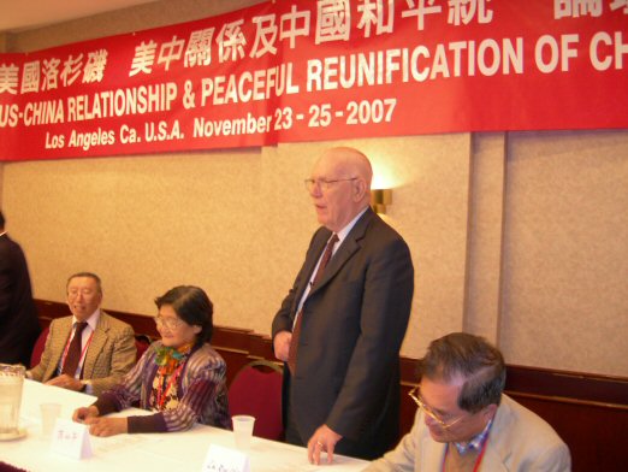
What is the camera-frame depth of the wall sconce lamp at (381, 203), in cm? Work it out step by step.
Edge pixels: (382, 188), (382, 214)
Physical span parallel to the image plane ≈ 13.2 cm
Span in the image = 214 - 188 = 26 px
Focal length ≈ 700 px
Depth = focal length × physical span / span in the image = 700 × 13.2 / 26 = 355.4 cm
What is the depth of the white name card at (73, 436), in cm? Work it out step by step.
Edge pixels: (70, 419), (70, 458)
Physical span parallel to the image plane ≈ 10.8 cm
Span in the image = 458 - 419 = 39 px
Depth = focal length × physical span / span in the image = 700 × 10.8 / 39 = 193.8 cm
